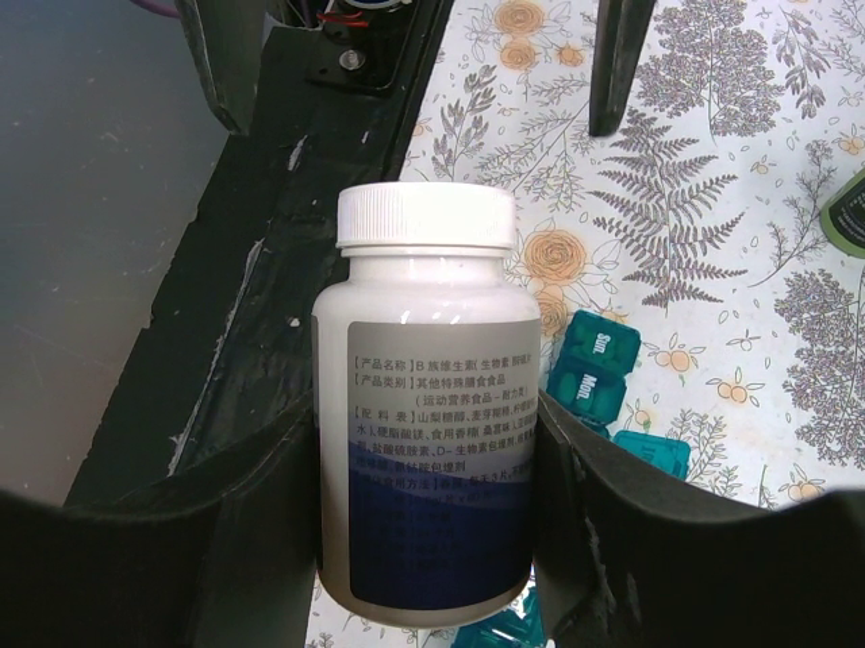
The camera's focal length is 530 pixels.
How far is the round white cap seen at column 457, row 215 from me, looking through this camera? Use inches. 3.9 in.
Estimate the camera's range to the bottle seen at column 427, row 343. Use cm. 9.6 cm.
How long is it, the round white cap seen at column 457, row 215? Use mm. 36 mm.
